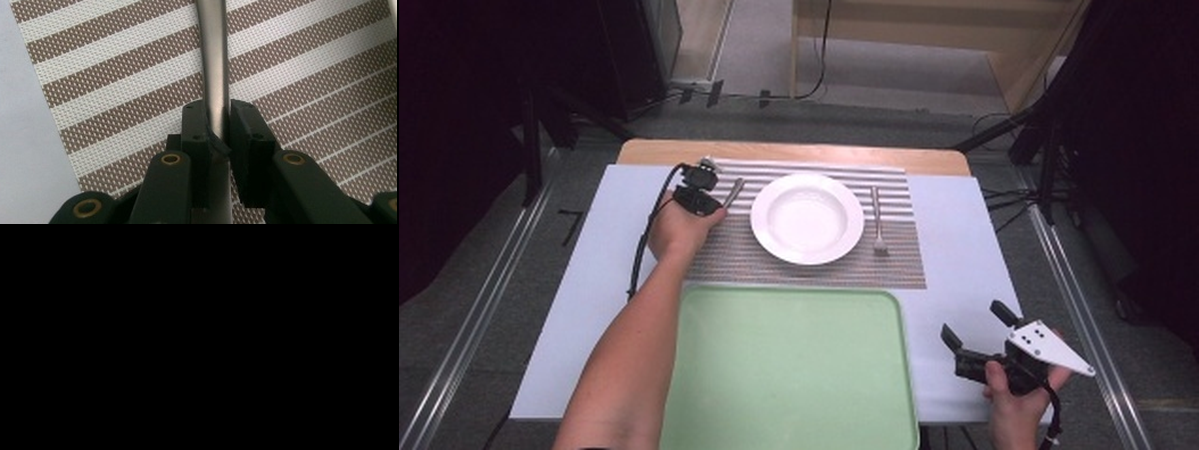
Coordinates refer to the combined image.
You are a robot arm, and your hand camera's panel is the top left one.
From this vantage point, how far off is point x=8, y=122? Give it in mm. 107 mm
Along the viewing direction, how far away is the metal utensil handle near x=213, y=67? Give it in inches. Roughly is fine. 4 in
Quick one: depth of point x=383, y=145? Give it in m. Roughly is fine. 0.12 m
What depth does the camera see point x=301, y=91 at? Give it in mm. 118 mm
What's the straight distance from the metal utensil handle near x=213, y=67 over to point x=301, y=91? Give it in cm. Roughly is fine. 5 cm
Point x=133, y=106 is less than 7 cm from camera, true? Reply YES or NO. NO
